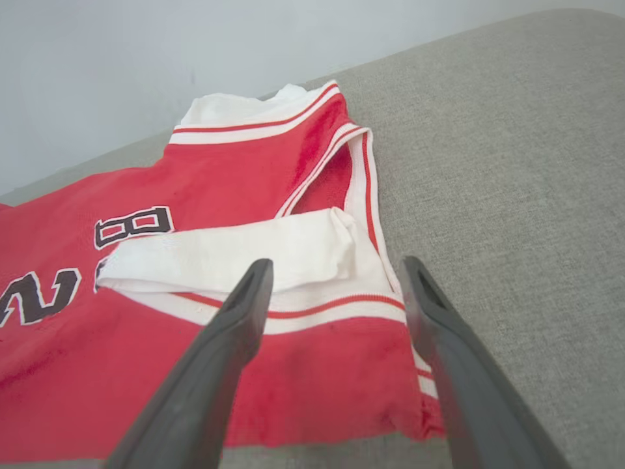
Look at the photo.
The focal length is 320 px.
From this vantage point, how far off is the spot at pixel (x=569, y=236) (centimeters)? around 13.8 cm
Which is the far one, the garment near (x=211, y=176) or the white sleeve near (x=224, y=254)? the garment
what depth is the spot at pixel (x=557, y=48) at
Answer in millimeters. around 243 mm
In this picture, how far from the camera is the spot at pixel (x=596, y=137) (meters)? around 0.169 m
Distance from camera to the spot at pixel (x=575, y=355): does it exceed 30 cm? nope
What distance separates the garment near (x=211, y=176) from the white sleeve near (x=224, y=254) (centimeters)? around 9.4 cm
